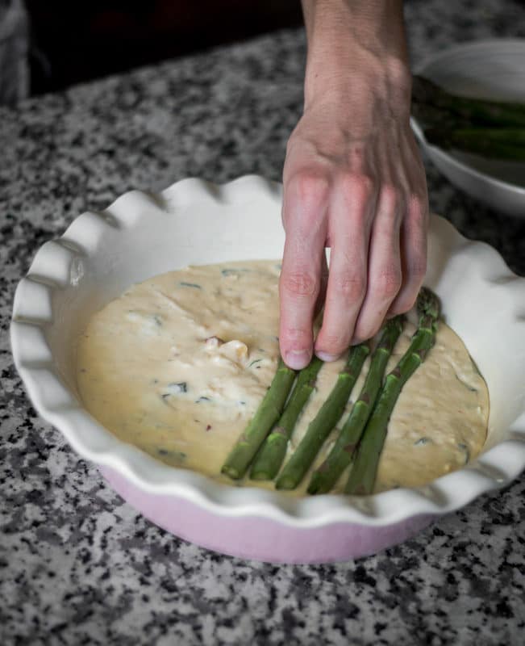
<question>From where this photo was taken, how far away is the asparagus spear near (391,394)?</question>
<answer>62.4 centimeters.</answer>
